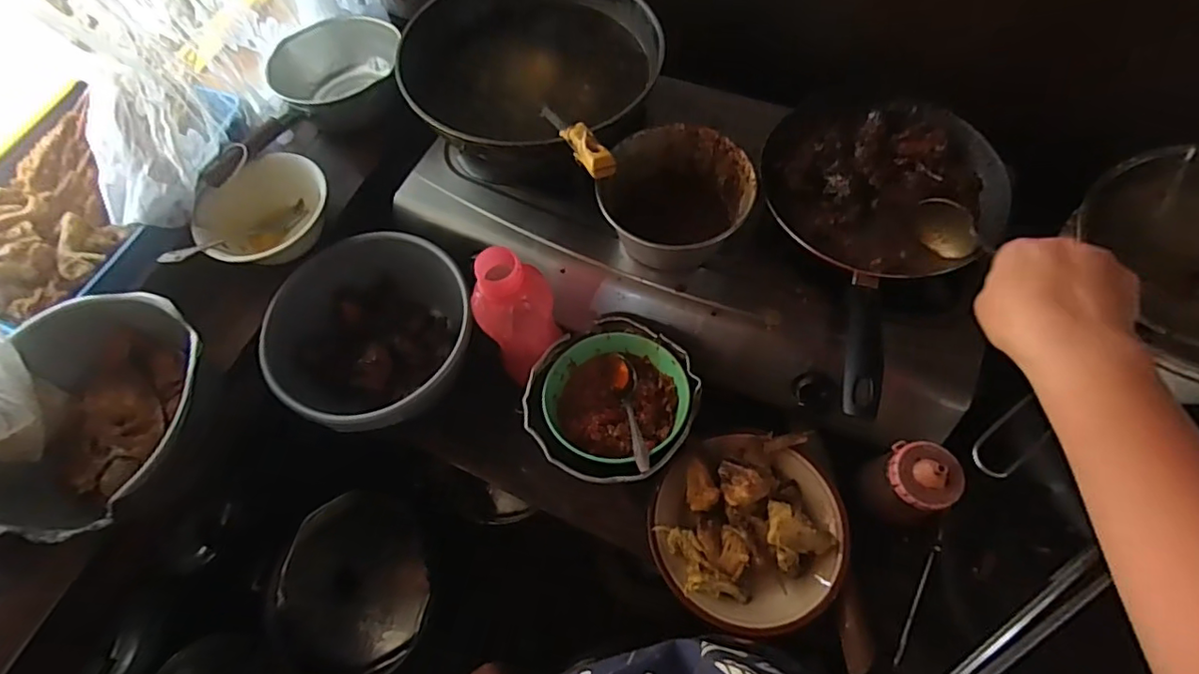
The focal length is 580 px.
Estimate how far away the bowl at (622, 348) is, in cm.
63.8
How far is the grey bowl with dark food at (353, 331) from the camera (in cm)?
71.1
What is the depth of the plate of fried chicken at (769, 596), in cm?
59.2
